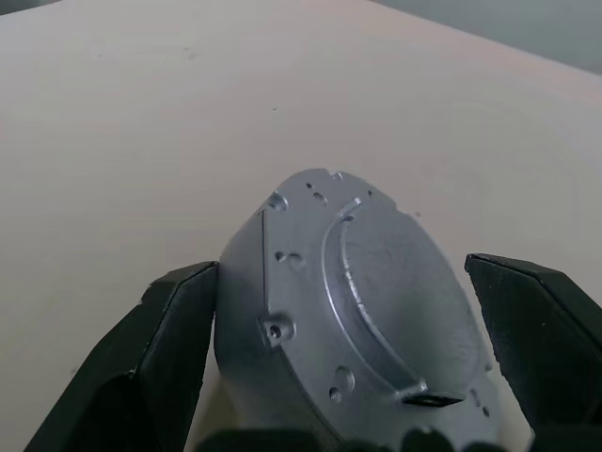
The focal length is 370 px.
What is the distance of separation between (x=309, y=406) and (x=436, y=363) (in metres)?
0.036

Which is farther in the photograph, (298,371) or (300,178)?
(300,178)

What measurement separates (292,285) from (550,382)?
53 millimetres

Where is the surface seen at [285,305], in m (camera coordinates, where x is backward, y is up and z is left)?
(-0.075, -0.015, 0.003)

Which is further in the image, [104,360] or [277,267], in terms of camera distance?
[277,267]

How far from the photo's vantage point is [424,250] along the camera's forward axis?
0.366 ft

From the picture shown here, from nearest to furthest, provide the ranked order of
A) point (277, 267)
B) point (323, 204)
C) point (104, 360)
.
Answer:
point (104, 360), point (277, 267), point (323, 204)

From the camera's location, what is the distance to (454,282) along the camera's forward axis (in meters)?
0.109

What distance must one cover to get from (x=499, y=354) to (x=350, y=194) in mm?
57

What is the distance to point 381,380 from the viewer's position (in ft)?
0.260

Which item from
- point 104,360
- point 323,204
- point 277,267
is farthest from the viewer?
point 323,204

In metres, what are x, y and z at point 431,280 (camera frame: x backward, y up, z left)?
(-0.104, -0.014, -0.036)

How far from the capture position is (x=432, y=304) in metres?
0.098

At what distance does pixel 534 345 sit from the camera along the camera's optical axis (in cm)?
7.4

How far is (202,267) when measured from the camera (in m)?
0.095

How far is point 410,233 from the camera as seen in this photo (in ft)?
0.372

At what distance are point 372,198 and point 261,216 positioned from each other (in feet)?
0.130

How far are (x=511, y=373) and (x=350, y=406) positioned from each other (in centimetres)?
4.1

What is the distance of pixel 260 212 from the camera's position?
96mm

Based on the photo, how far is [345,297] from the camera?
83 mm

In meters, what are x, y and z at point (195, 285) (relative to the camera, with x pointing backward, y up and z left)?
(-0.085, -0.013, 0.025)

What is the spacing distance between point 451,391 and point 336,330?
3.2 cm

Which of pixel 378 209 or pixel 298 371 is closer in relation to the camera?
pixel 298 371
